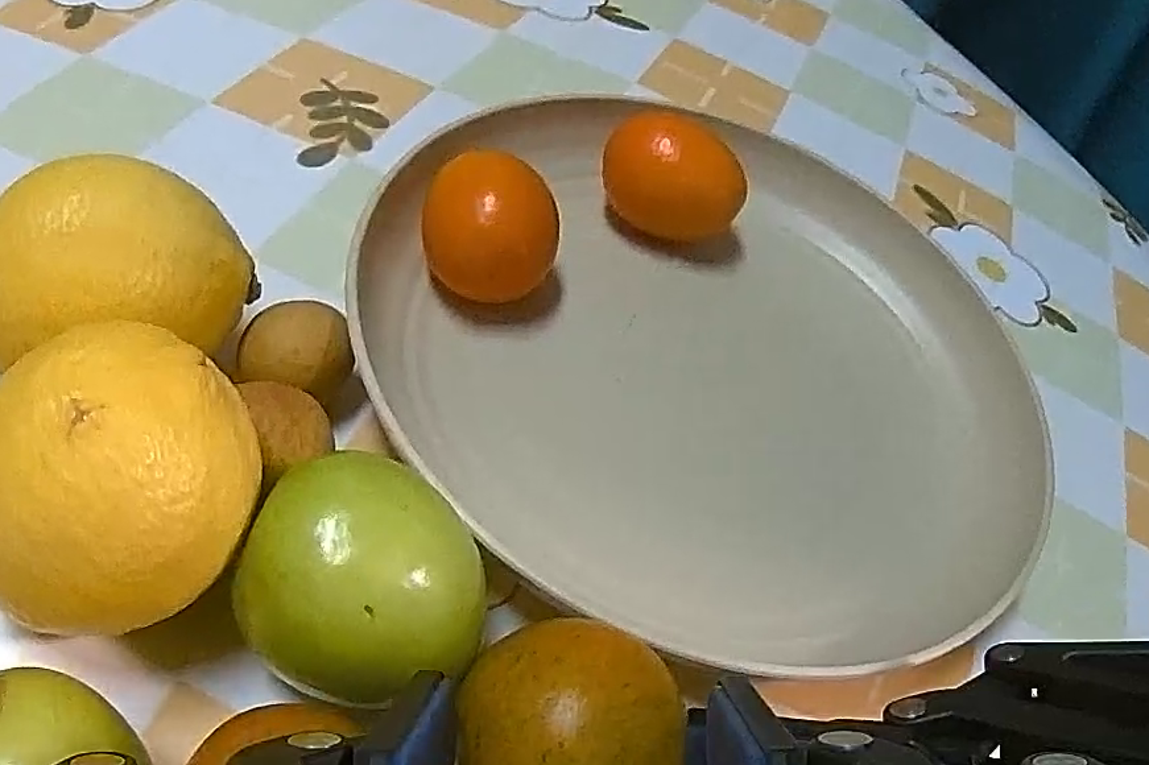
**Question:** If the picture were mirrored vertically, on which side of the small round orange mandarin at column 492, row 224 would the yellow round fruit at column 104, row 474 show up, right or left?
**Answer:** Left

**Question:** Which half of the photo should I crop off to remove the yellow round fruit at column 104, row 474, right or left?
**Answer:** Left

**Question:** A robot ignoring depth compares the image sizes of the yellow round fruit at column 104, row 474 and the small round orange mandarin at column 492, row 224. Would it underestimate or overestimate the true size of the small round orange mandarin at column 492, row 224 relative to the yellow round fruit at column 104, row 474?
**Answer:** Underestimate

